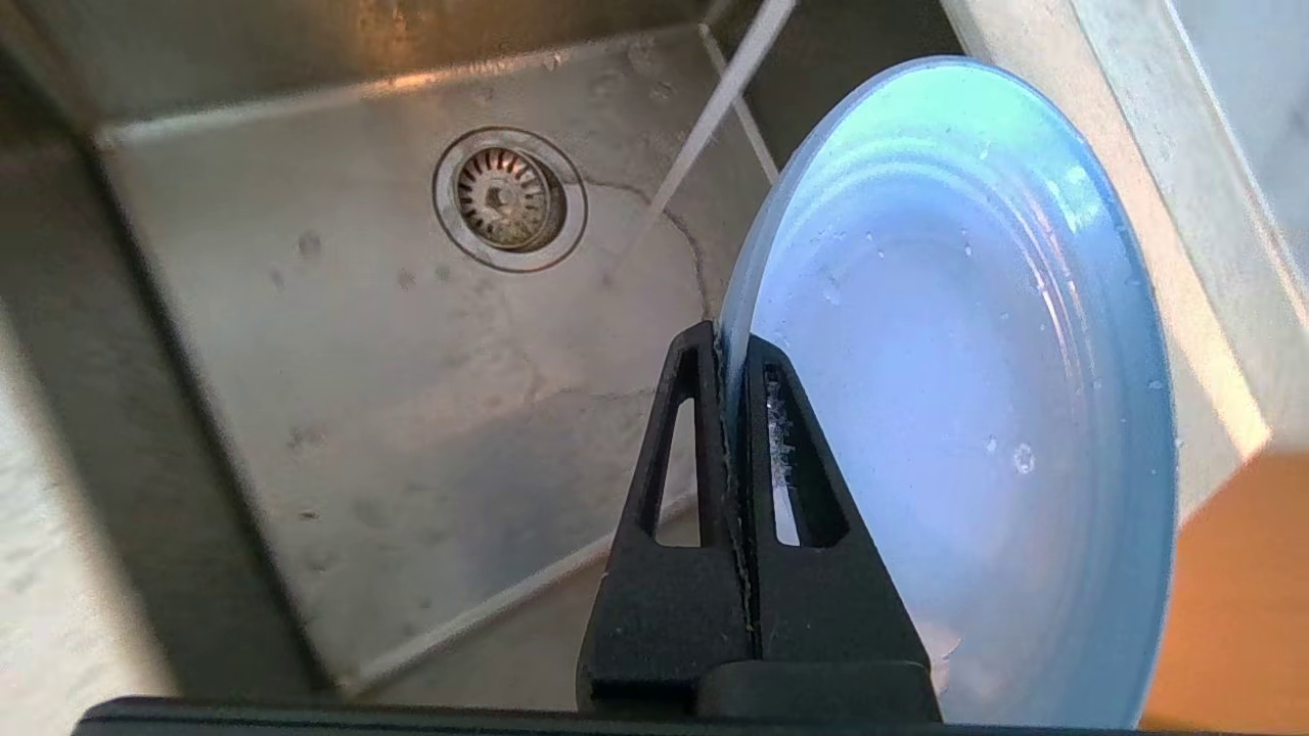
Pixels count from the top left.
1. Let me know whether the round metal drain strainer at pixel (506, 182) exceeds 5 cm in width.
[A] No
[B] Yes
B
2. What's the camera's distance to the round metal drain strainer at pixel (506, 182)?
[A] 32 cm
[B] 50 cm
B
